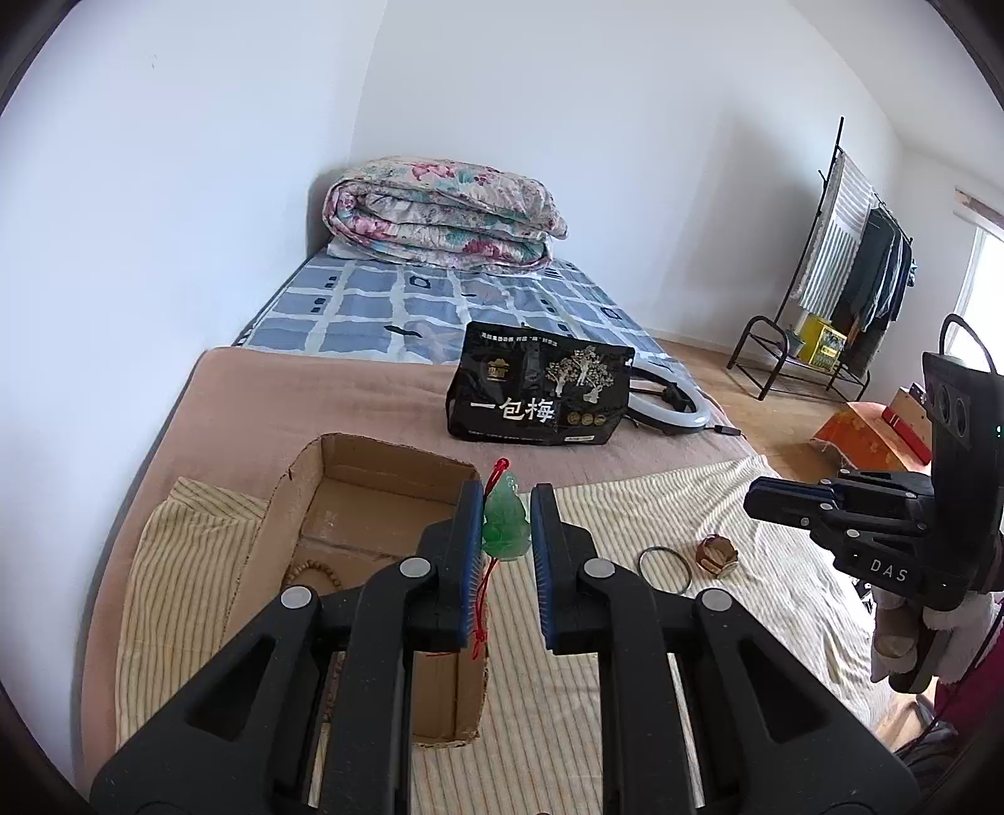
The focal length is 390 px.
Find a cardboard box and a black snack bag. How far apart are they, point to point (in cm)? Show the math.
Cardboard box: pixel (353, 504), depth ≈ 35.1 cm
Black snack bag: pixel (531, 386), depth ≈ 48.2 cm
Difference in the image plane ≈ 21.8 cm
Depth difference = 48.2 − 35.1 = 13.1 cm
Total distance = √(difference in the image plane² + depth difference²) = √(21.8² + 13.1²) = 25.4 cm
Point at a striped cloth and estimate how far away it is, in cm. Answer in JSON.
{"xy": [196, 538], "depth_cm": 25.7}
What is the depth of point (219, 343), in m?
0.515
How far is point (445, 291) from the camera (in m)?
0.946
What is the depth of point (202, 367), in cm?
43.2
